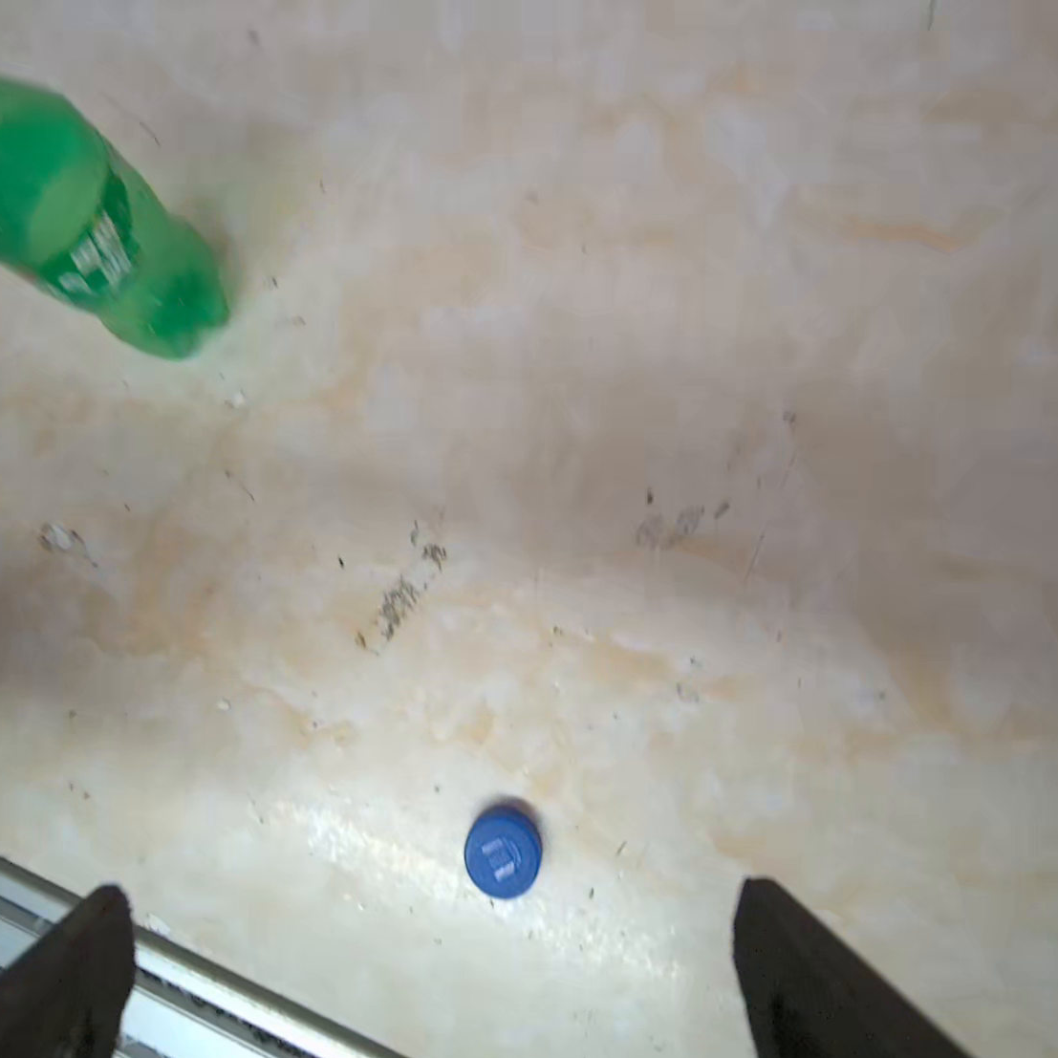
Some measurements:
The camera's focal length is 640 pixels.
1. If the gripper were directly over the blue cap at pixel x=503, y=853 but should be over the bottle at pixel x=51, y=205, which way should it shift to correct the error, right or left?
left
2. Would moving the bottle at pixel x=51, y=205 rightward in the camera view bring it horizontally closer to the blue cap at pixel x=503, y=853?
yes
3. Reading the image from its top edge downward, does the blue cap at pixel x=503, y=853 come before the bottle at pixel x=51, y=205?
no
